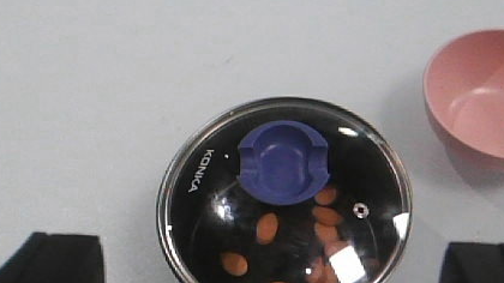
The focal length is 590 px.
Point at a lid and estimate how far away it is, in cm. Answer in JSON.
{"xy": [285, 199], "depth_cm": 34.4}
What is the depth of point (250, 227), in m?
0.382
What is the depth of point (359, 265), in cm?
37.0
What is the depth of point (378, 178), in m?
0.398
